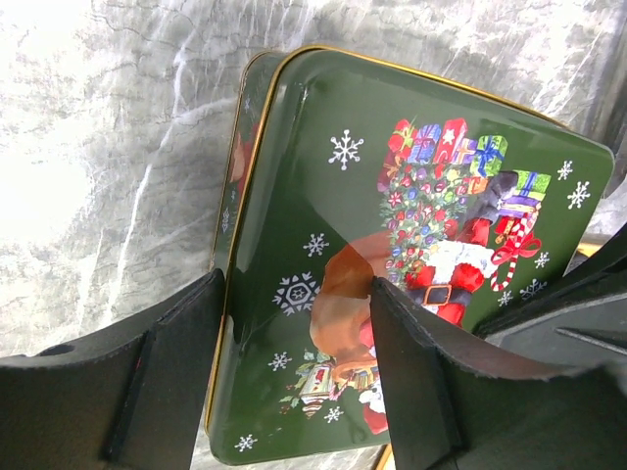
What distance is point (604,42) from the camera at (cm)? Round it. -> 22 centimetres
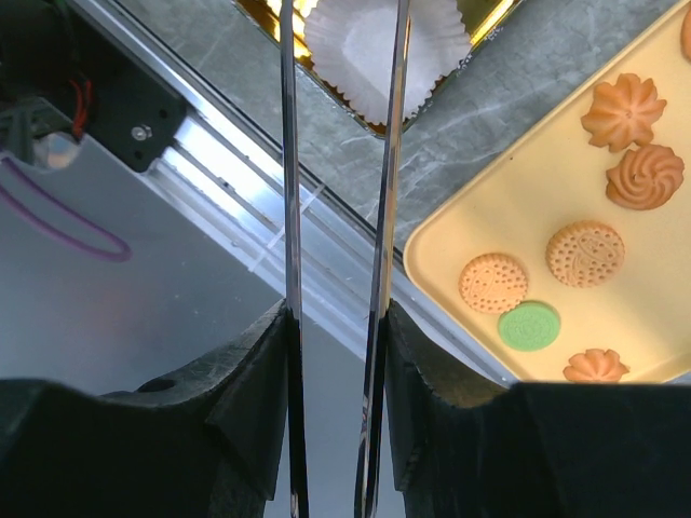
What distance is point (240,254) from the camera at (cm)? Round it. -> 34 centimetres
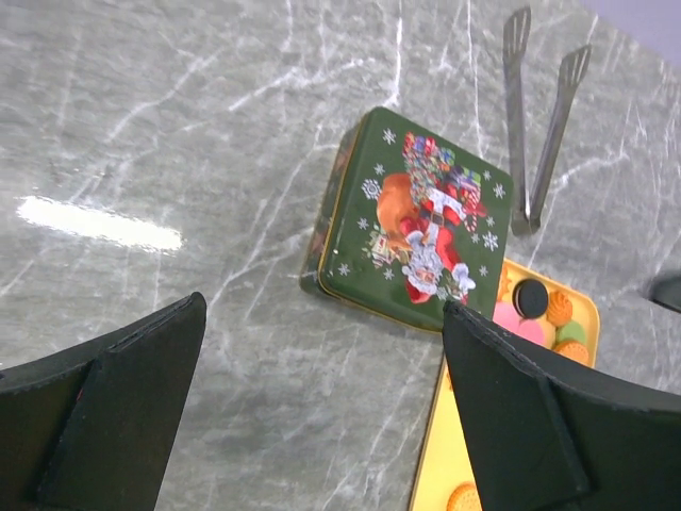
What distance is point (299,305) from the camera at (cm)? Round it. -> 38 centimetres
